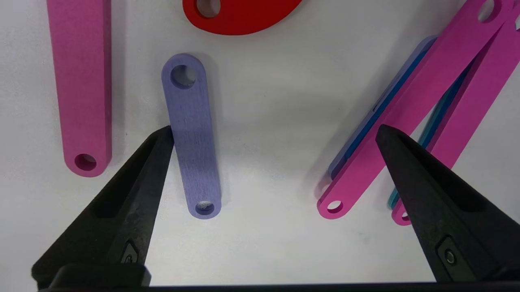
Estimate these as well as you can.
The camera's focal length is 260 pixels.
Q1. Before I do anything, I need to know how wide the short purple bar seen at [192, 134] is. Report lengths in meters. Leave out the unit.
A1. 0.018

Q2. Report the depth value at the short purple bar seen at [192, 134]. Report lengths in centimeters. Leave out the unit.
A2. 12.0

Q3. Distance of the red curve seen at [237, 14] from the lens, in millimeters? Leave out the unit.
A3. 99

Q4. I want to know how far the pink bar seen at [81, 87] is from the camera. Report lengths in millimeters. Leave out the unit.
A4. 103

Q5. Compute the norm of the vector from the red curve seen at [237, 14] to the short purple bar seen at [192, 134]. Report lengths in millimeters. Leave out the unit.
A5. 54

